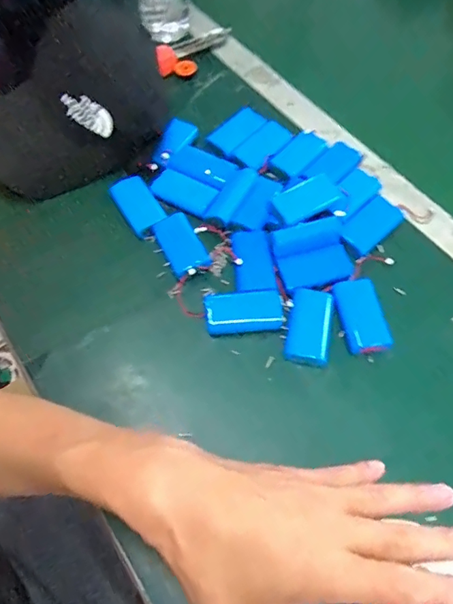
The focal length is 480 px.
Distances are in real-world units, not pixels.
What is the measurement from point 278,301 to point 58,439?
24.4 cm

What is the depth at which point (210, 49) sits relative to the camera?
614mm

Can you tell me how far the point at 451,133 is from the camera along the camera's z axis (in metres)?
0.84

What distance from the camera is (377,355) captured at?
1.422 feet

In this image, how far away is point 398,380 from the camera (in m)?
0.43

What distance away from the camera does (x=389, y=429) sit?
0.44 meters

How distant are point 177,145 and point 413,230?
26.6 cm

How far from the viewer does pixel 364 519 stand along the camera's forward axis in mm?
256

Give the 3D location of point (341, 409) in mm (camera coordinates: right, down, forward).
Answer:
(103, 96, 441)

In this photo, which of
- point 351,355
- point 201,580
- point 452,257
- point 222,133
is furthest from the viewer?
point 222,133

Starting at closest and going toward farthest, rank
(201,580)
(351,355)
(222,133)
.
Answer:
(201,580) < (351,355) < (222,133)

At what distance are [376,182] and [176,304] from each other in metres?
0.25

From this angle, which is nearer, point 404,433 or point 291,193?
point 404,433

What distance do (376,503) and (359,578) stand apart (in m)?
0.05

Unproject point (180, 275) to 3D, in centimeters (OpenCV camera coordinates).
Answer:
(-4.3, -2.6, 45.7)

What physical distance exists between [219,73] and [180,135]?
0.12 m

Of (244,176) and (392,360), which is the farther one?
(244,176)

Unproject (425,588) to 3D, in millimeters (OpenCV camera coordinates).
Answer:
(91, 132, 232)

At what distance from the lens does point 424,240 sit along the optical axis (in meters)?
0.48

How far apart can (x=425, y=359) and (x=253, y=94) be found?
36.7 cm

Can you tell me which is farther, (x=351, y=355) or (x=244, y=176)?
(x=244, y=176)

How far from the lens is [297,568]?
0.744ft

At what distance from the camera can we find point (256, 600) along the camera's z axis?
22.7 centimetres
